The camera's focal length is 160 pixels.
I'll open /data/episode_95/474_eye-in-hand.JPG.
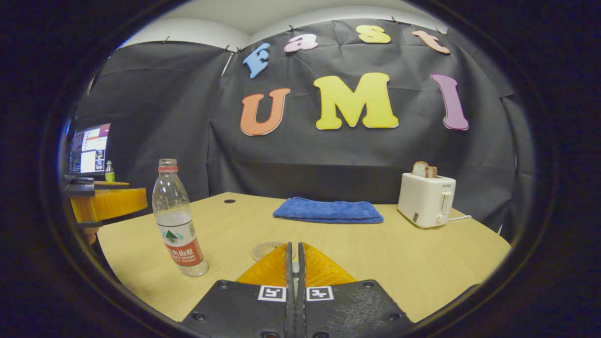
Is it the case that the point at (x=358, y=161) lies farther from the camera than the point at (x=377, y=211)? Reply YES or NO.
YES.
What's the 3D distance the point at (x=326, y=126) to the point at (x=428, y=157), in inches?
About 18.5 inches, straight-line.
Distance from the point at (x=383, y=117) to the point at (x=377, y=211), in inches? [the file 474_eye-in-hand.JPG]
Roughly 16.5 inches.
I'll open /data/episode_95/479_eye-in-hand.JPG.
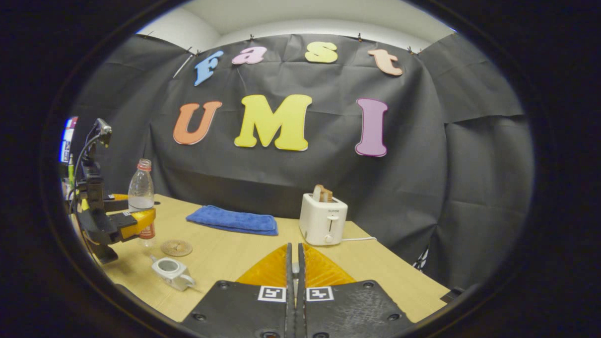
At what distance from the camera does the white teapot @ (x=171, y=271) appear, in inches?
The white teapot @ (x=171, y=271) sits about 5.6 inches away.
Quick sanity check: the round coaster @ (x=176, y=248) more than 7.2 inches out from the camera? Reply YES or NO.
YES.
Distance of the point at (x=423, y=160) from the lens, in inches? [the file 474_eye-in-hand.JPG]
Roughly 21.0 inches from the viewpoint.
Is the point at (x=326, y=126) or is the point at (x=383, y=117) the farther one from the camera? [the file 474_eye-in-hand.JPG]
It would be the point at (x=326, y=126).
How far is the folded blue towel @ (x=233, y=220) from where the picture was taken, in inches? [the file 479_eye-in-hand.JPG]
Depth: 23.6 inches.
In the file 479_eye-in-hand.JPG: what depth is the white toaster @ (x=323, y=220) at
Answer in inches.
About 18.4 inches.
